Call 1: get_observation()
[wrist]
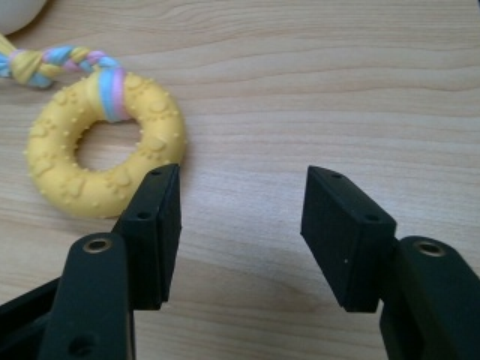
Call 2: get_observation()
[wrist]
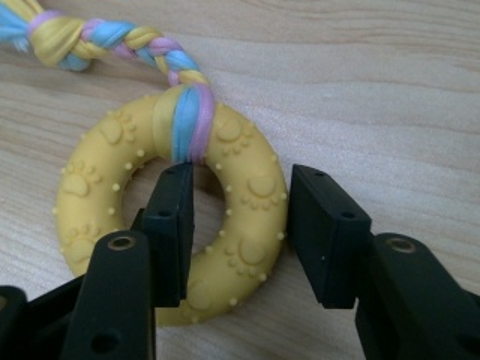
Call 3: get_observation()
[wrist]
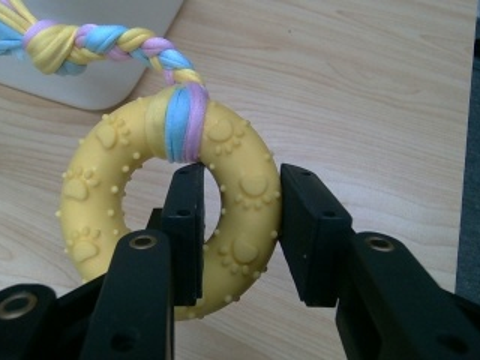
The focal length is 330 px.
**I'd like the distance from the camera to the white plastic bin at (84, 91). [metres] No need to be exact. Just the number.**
0.23

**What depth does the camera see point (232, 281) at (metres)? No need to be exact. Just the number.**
0.09

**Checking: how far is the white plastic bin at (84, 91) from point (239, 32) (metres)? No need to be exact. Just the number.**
0.14

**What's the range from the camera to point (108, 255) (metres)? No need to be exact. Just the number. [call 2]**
0.06

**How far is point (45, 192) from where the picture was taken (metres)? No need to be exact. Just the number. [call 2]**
0.11

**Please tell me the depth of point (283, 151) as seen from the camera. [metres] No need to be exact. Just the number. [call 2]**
0.12

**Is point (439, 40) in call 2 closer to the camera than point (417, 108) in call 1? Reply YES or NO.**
YES

